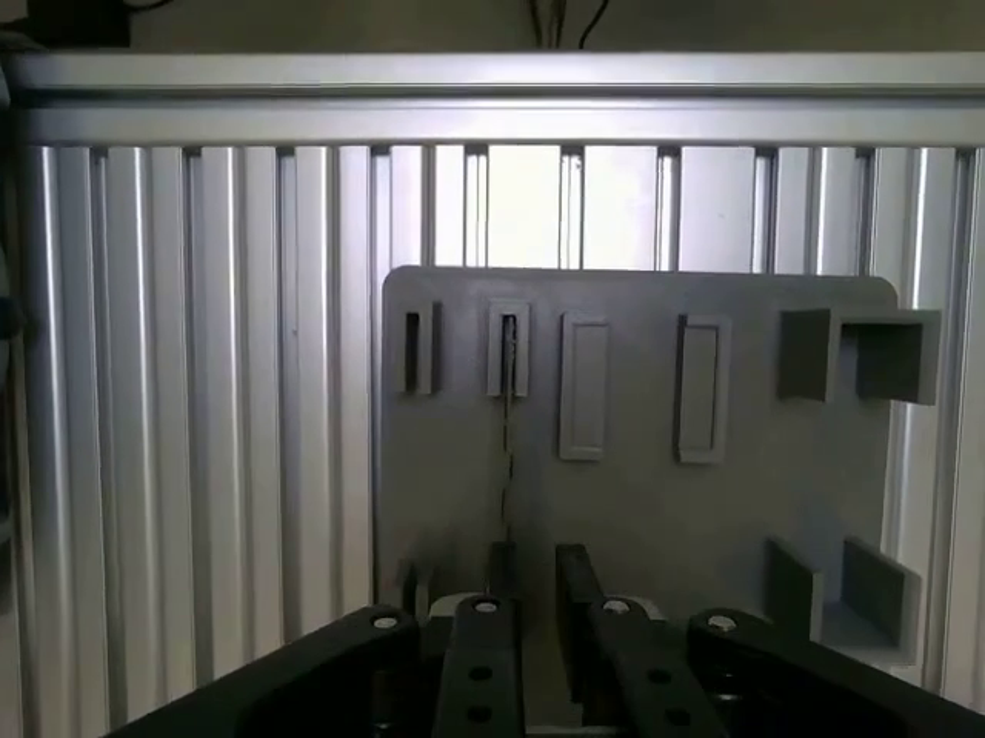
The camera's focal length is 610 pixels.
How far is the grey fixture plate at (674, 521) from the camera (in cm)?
25.1
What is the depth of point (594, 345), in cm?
23.8
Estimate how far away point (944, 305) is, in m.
0.25
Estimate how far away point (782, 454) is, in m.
0.24
